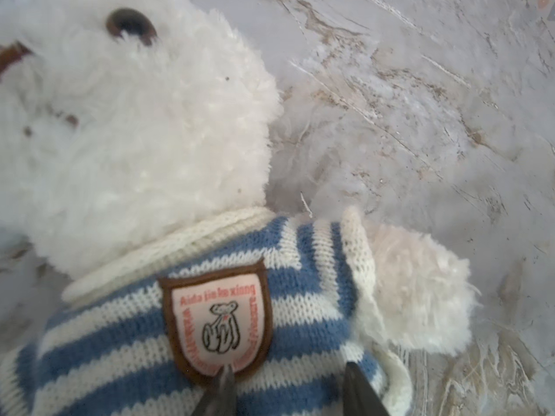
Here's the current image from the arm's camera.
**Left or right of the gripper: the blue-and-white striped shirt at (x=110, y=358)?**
left

